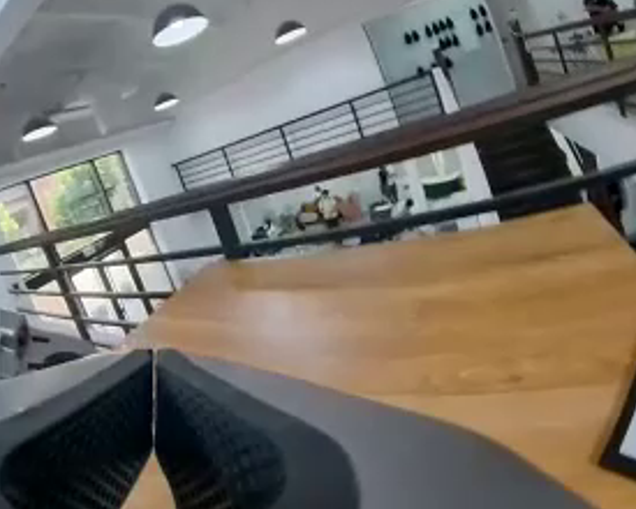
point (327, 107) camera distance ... 236 in.
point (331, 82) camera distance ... 228 in.
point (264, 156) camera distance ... 259 in.
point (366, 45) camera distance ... 215 in.
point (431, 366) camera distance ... 20 in.
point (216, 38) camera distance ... 212 in.
